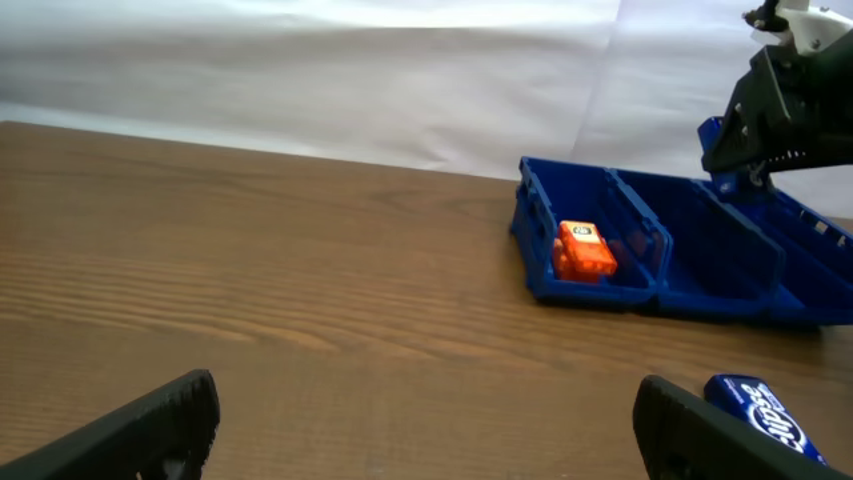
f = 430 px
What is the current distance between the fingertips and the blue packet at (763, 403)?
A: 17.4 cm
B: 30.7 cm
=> B
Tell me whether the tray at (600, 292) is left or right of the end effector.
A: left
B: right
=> B
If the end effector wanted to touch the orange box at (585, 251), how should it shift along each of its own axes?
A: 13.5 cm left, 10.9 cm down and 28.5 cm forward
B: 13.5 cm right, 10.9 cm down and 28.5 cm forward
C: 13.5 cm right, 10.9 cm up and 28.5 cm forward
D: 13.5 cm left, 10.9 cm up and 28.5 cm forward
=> B
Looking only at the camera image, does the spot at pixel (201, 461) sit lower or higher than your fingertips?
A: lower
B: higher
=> A
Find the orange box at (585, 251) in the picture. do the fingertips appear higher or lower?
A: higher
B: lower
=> B
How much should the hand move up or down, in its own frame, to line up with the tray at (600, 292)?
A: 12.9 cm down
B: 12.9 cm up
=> A
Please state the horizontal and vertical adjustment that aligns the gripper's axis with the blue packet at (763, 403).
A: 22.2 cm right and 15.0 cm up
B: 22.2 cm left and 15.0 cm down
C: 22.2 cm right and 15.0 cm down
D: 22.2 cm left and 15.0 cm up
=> C
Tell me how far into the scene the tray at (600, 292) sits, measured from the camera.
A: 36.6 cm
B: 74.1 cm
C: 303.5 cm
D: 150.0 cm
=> A
